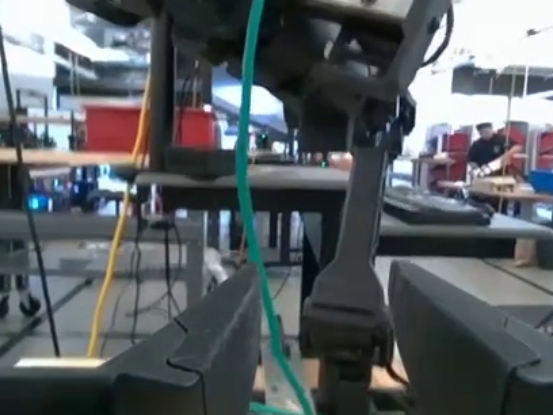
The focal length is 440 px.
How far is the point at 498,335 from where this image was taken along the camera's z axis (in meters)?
0.067

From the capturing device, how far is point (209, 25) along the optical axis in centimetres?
15.4

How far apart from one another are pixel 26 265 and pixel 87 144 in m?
0.896

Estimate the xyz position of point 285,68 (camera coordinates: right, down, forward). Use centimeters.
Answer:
(0.4, -6.5, 20.4)

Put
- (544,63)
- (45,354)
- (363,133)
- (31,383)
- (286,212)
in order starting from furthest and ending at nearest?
(544,63), (45,354), (286,212), (363,133), (31,383)

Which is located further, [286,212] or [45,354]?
[45,354]

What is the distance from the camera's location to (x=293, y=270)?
11.712 ft

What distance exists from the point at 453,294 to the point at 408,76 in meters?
0.087

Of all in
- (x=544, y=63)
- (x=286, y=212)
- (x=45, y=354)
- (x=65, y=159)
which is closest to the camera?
(x=286, y=212)

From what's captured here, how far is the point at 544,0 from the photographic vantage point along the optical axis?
4.098 metres

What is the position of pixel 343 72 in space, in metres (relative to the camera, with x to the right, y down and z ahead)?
(0.022, -0.045, 0.146)

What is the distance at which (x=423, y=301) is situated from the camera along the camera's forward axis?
8.1 cm

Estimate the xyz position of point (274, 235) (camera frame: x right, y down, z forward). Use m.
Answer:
(-0.016, 0.233, 3.701)

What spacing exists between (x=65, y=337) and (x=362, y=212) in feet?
7.480

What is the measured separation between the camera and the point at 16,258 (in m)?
2.338

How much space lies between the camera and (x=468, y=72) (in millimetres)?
4486

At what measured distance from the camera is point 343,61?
153 millimetres

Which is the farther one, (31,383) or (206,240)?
(206,240)

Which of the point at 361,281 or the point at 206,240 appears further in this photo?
the point at 206,240

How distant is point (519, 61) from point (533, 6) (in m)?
0.516

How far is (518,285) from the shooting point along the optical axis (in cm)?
333.3

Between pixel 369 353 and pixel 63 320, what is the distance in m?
2.474

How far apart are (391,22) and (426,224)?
2.374 feet
